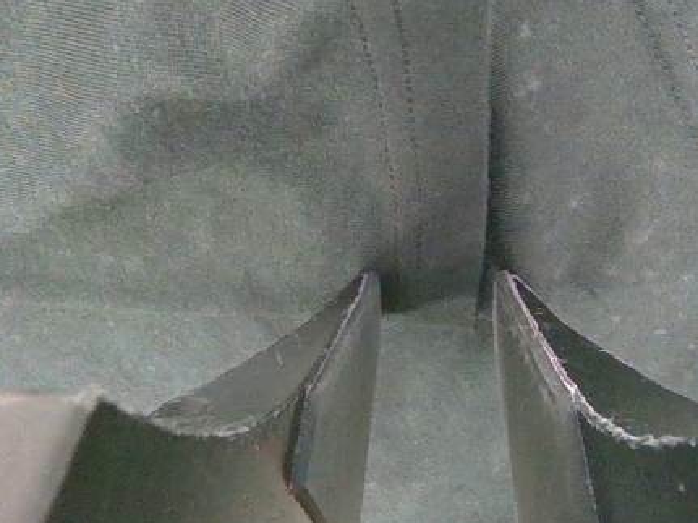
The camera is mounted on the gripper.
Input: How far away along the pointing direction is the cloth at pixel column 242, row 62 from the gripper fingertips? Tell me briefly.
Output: Looks like 0.4in.
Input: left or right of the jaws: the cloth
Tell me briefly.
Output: Left!
